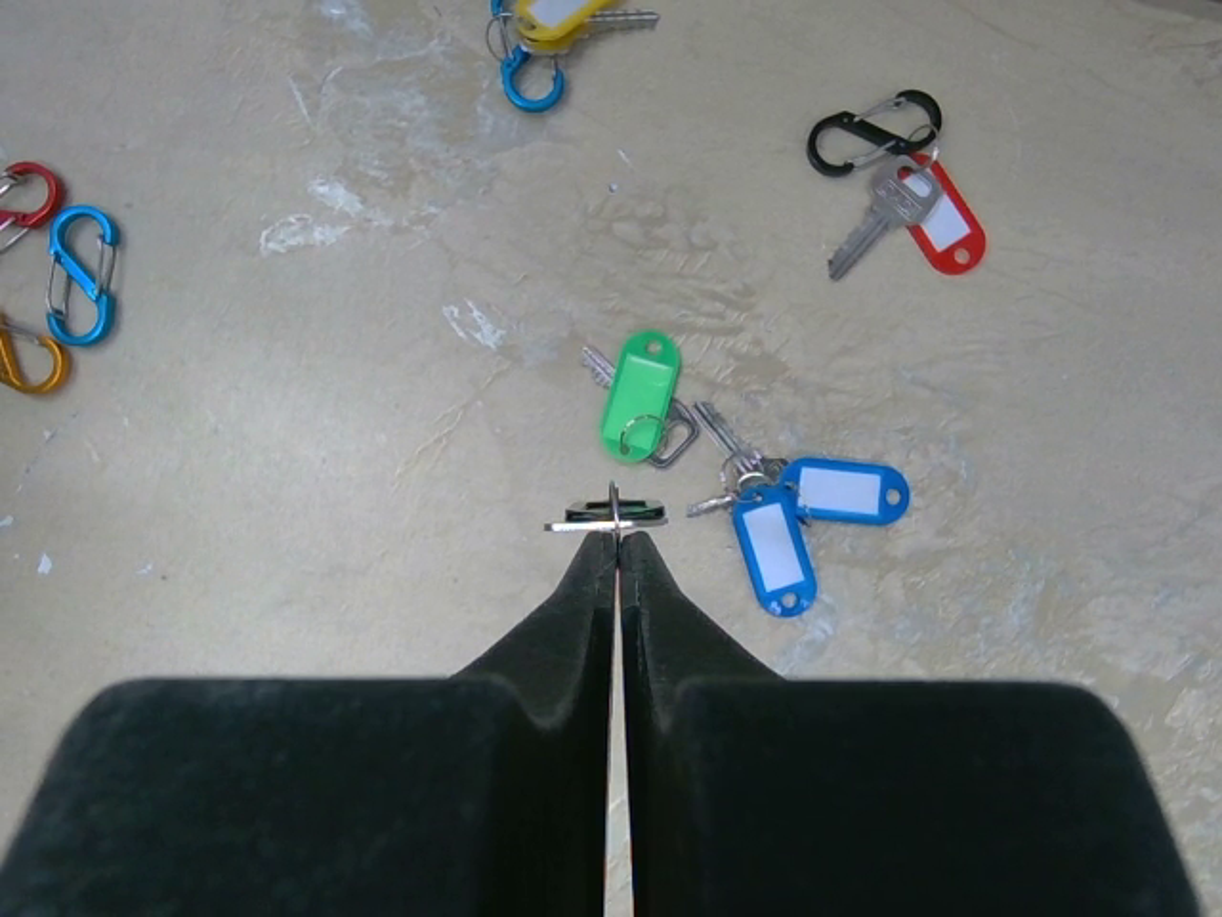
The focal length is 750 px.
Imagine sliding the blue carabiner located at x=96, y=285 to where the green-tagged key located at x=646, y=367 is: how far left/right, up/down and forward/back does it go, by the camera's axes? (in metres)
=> 0.201 right; 0.030 down; 0.003 forward
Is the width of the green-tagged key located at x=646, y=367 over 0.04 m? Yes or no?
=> no
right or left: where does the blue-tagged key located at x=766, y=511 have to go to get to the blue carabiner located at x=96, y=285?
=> left
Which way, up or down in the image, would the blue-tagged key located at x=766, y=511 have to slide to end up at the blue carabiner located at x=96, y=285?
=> up
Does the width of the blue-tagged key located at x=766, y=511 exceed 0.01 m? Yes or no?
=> yes
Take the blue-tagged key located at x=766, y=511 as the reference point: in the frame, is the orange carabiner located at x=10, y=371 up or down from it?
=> up
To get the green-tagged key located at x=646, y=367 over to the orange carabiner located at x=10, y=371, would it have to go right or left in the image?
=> left
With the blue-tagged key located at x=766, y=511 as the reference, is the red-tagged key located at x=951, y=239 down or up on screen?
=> up
